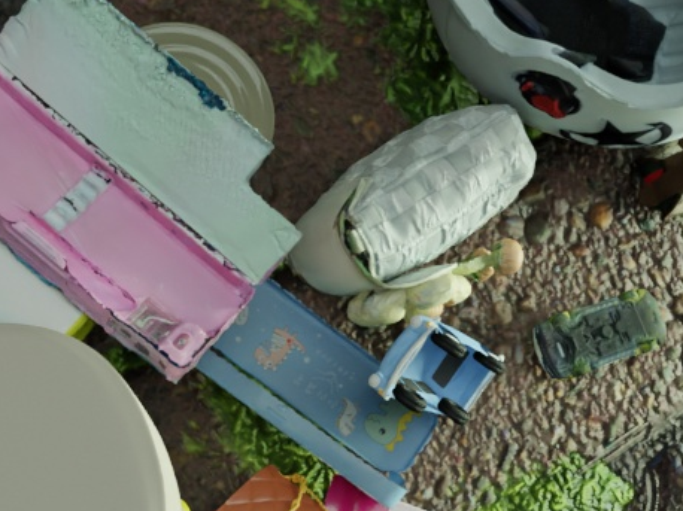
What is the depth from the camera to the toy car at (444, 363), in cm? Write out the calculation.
Edge pixels: (392, 344), (476, 403)
Physical span parallel to the image plane ~ 6.8 cm
Span in pixels = sqrt((476 - 392)**2 + (403 - 344)**2) = 103 px
Focal length ~ 1370 px
Depth = focal length * physical span / span in pixels = 1370 * 6.8 / 103 = 90.4 cm
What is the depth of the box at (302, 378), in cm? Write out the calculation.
Edge pixels: (233, 324), (415, 462)
Physical span parallel to the image plane ~ 15.4 cm
Span in pixels = sqrt((415 - 233)**2 + (462 - 324)**2) = 228 px
Depth = focal length * physical span / span in pixels = 1370 * 15.4 / 228 = 92.5 cm
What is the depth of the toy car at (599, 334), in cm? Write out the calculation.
Edge pixels: (535, 356), (662, 316)
Physical span parallel to the image plane ~ 9.7 cm
Span in pixels = sqrt((662 - 535)**2 + (356 - 316)**2) = 133 px
Depth = focal length * physical span / span in pixels = 1370 * 9.7 / 133 = 99.9 cm
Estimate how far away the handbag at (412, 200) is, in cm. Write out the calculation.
Edge pixels: (506, 105), (328, 294)
Physical span parallel to the image plane ~ 17.8 cm
Span in pixels = sqrt((506 - 328)**2 + (294 - 105)**2) = 260 px
Depth = focal length * physical span / span in pixels = 1370 * 17.8 / 260 = 93.8 cm
